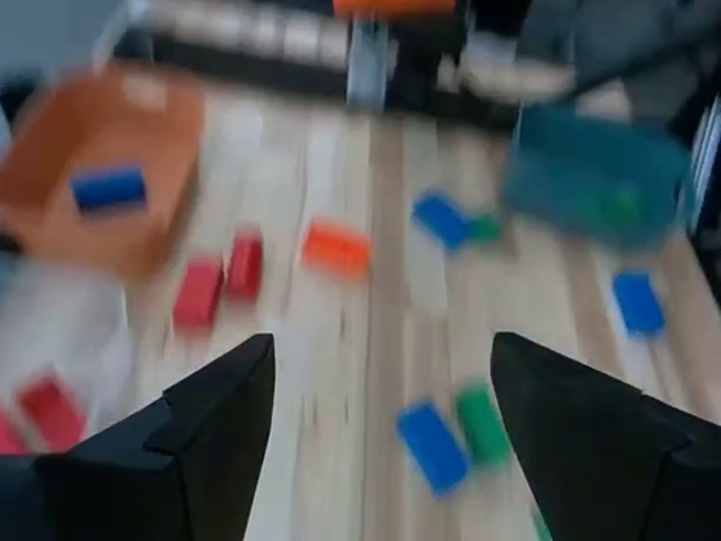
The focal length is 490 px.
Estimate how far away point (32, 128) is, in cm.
44.8
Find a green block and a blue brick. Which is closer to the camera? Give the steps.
Green block: at (481, 427), depth ~ 39.1 cm
Blue brick: at (439, 215), depth ~ 53.8 cm
Compare the depths: 39.1 < 53.8
Closer: green block
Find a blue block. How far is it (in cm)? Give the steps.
Position in the image: (439, 455)
Opposite edges: (410, 408), (456, 483)
Apparent size = sqrt((456 - 410)**2 + (483 - 408)**2) = 88 px
Physical size ~ 6.5 cm
Depth = focal length * physical size / apparent size = 490 * 6.5 / 88 = 36.2 cm
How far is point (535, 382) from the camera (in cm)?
8.7
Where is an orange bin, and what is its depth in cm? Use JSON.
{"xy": [117, 117], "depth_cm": 52.9}
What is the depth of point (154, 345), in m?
0.42
